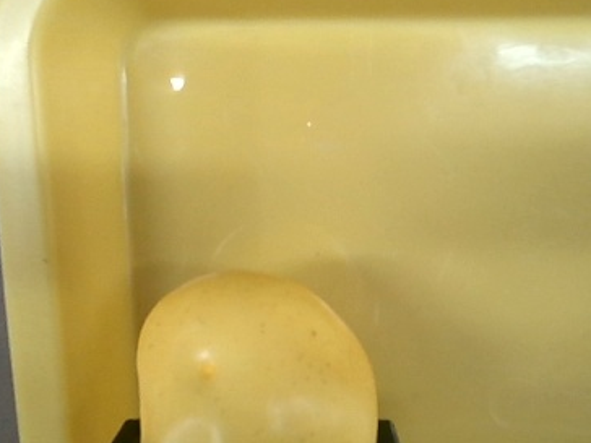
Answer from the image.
> Looking at this photo, is the potato at (254, 432) farther from the camera than the tray at (457, 90)? (Y/N)
N
> Quick one: depth of the surface at (116, 203), in millimetres? No need to be exact. Answer in a sentence.
I'd say 188mm.
> How far is it from the potato at (254, 432) over to the tray at (457, 90), in millimetres? No need to be exact. Tell me briefly.
Looks like 109mm.
> What distance is the surface at (314, 354) from the camera at, in millimetres? No need to be exact. Tell me briefly.
Roughly 129mm.
> Distance of the surface at (234, 12) from the lens, in millimetres? No need to be exact. Tell me briefly.
Close to 177mm.
> Are the camera and the surface at (476, 335) separated by more than 100mm? (Y/N)
Y
